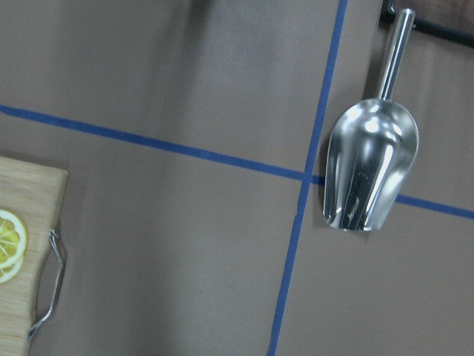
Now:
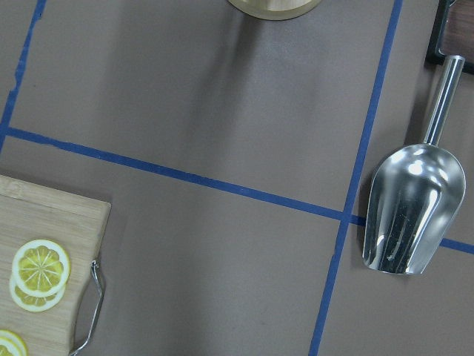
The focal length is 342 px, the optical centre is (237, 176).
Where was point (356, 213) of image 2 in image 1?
[317, 173]
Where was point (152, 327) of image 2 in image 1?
[117, 294]
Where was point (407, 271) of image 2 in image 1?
[366, 228]
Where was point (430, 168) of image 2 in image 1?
[385, 125]
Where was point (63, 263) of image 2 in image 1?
[19, 233]
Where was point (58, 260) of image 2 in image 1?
[14, 230]
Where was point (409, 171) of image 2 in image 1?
[366, 129]
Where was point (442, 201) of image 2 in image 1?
[397, 156]
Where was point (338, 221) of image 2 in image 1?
[300, 181]
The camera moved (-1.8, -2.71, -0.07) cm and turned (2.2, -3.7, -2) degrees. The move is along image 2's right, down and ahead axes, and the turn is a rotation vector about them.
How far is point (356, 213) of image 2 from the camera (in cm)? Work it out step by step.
Match in image 1: (317, 173)
Lens distortion: small
Corrected for the turn = (317, 173) rotated by (-2.2, 3.7, 2) degrees = (341, 189)
Disparity in y = 189 - 213 = -24 px
Pixels from centre = 189 - 176 = 13 px
Depth = (focal length × move down - pixels from centre × move ahead) / disparity = (342 × (-2.71) - 13 × (-0.07)) / (-24) = (-926.82 - (-0.91)) / (-24) = -925.91 / (-24) = 38.6 cm
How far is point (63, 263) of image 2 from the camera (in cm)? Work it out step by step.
Match in image 1: (19, 233)
Lens distortion: small
Corrected for the turn = (19, 233) rotated by (-2.2, 3.7, 2) degrees = (46, 237)
Disparity in y = 237 - 263 = -26 px
Pixels from centre = 237 - 176 = 61 px
Depth = (focal length × move down - pixels from centre × move ahead) / disparity = (342 × (-2.71) - 61 × (-0.07)) / (-26) = (-926.82 - (-4.27)) / (-26) = -922.55 / (-26) = 35.5 cm
